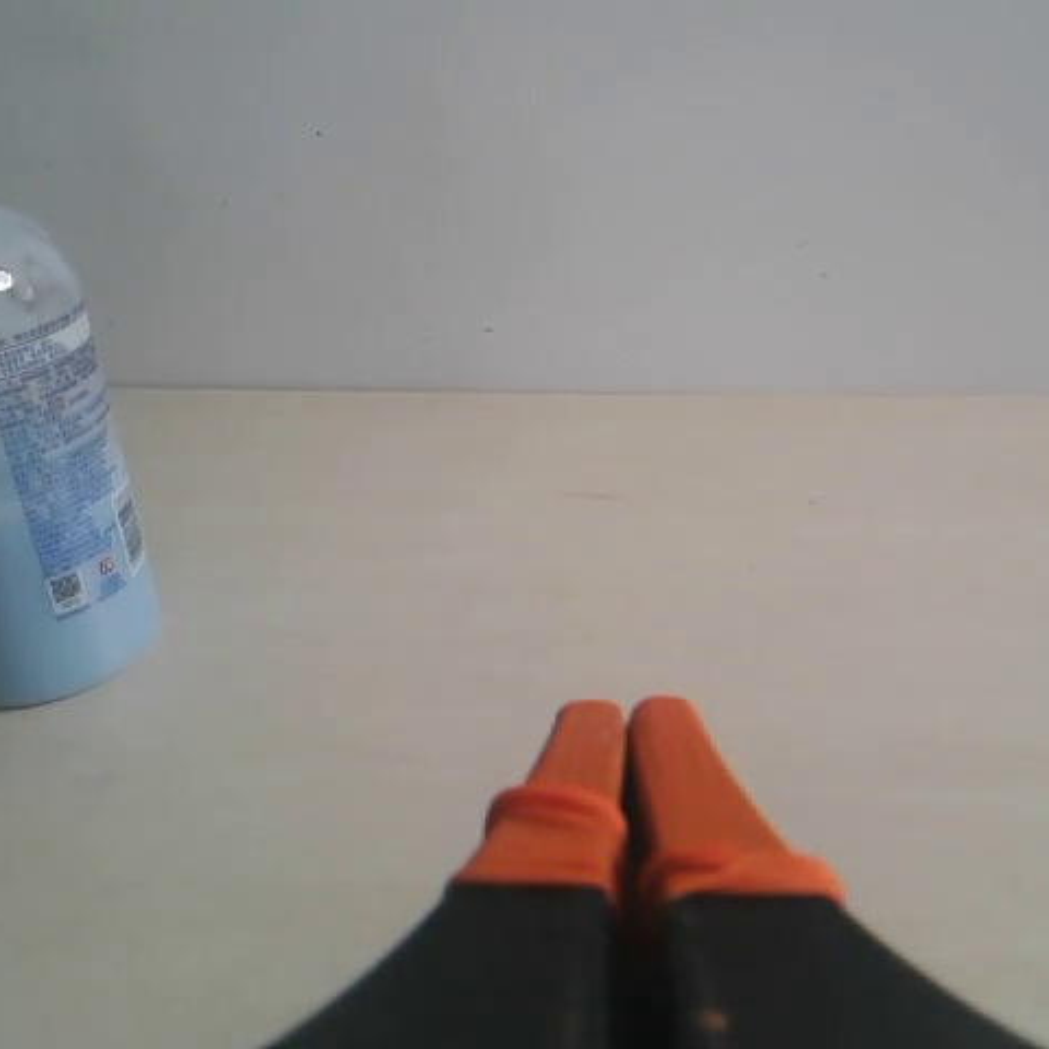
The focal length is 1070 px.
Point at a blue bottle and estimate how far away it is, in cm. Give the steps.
Pixel: (27, 484)
Endpoints: (38, 226), (38, 704)
Span in the image = 704 - 226 = 478 px
Physical span ~ 18.6 cm
Depth = focal length * physical span / span in the image = 1070 * 18.6 / 478 = 41.6 cm
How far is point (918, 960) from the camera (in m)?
0.33
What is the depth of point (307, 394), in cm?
69.9
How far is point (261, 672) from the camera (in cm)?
45.1
